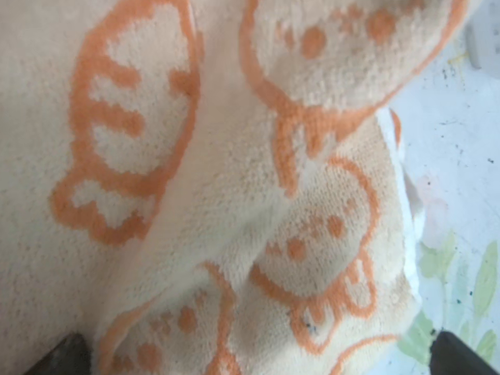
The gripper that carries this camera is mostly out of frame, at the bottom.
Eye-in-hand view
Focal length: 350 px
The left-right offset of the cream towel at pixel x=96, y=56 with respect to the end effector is 4.0 centimetres left.
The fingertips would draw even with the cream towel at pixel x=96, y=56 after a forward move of 2.8 centimetres.
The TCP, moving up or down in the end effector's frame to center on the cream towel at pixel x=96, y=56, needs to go 6.9 centimetres up.
